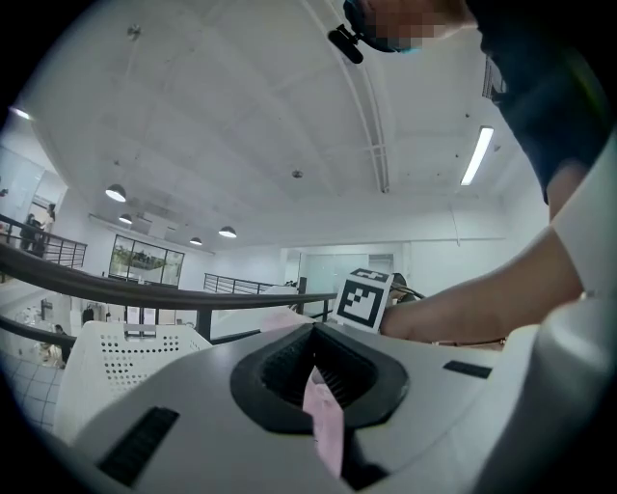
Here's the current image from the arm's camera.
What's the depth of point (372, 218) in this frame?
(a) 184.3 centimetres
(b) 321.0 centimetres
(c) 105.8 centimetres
b
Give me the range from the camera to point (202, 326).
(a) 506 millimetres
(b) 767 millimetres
a
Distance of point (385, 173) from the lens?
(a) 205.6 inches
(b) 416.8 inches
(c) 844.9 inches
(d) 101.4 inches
d
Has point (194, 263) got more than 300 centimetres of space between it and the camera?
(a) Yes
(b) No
a
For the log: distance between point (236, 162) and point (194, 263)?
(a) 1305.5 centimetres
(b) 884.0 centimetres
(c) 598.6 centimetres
c
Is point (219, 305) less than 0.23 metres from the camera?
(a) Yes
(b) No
b
